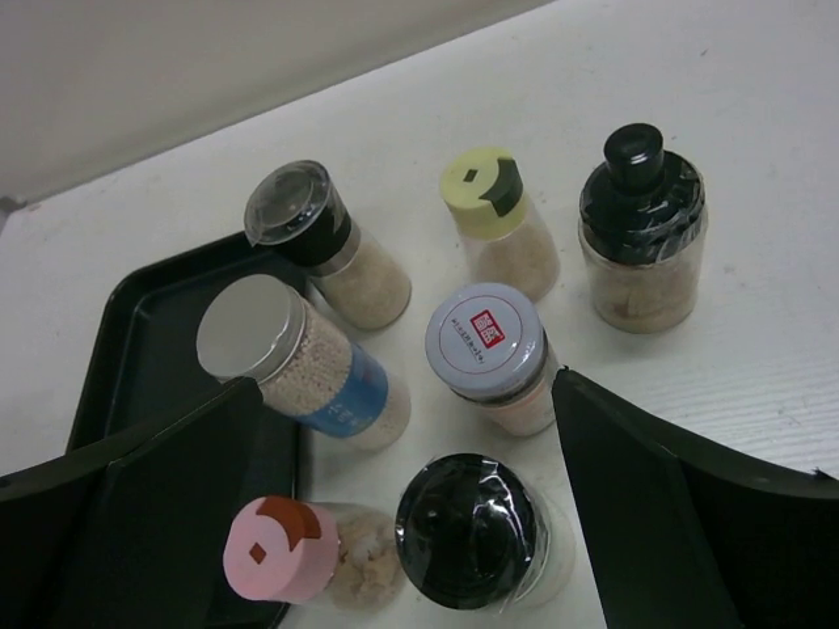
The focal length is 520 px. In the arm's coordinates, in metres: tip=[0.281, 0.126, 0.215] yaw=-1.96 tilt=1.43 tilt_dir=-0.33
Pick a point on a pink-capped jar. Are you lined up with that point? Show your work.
Pink-capped jar: at (292, 551)
Where the gripper would land if lowered vertically: (489, 461)
Gap right in the picture ≈ -0.098 m
Gap up in the picture ≈ -0.029 m
Picture right, in the arm's axes = (cos(yaw), sin(yaw)) = (cos(-1.96), sin(-1.96)) = (-0.379, -0.925)
Picture up, in the arm's axes = (-sin(yaw), cos(yaw)) = (0.925, -0.379)
Move = gap right · picture right + gap up · picture up = -0.098 · (-0.379, -0.925) + (-0.029) · (0.925, -0.379) = (0.010, 0.102) m
Target = tip + move = (0.281, 0.126) + (0.010, 0.102) = (0.291, 0.228) m
Length of the move = √(0.010² + 0.102²) = 0.102 m
Lined up (within 0.02 m)? 0.102 ≥ 0.02, so no
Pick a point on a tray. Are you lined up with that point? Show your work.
Tray: at (144, 372)
Where the gripper would land if lowered vertically: (489, 461)
Gap right in the picture ≈ -0.357 m
Gap up in the picture ≈ 0.149 m
Picture right, in the arm's axes = (cos(yaw), sin(yaw)) = (cos(-1.96), sin(-1.96)) = (-0.379, -0.925)
Picture up, in the arm's axes = (-sin(yaw), cos(yaw)) = (0.925, -0.379)
Move = gap right · picture right + gap up · picture up = -0.357 · (-0.379, -0.925) + 0.149 · (0.925, -0.379) = (0.273, 0.274) m
Target = tip + move = (0.281, 0.126) + (0.273, 0.274) = (0.554, 0.400) m
Length of the move = √(0.273² + 0.274²) = 0.387 m
Lined up (within 0.02 m)? 0.387 ≥ 0.02, so no
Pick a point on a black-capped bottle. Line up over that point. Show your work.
Black-capped bottle: at (643, 199)
Where the gripper would land if lowered vertically: (489, 461)
Gap right in the picture ≈ 0.085 m
Gap up in the picture ≈ 0.111 m
Picture right, in the arm's axes = (cos(yaw), sin(yaw)) = (cos(-1.96), sin(-1.96)) = (-0.379, -0.925)
Picture up, in the arm's axes = (-sin(yaw), cos(yaw)) = (0.925, -0.379)
Move = gap right · picture right + gap up · picture up = 0.085 · (-0.379, -0.925) + 0.111 · (0.925, -0.379) = (0.070, -0.121) m
Target = tip + move = (0.281, 0.126) + (0.070, -0.121) = (0.351, 0.005) m
Length of the move = √(0.070² + (-0.121)²) = 0.140 m
Lined up already (within 0.02 m)? 0.140 ≥ 0.02, so no
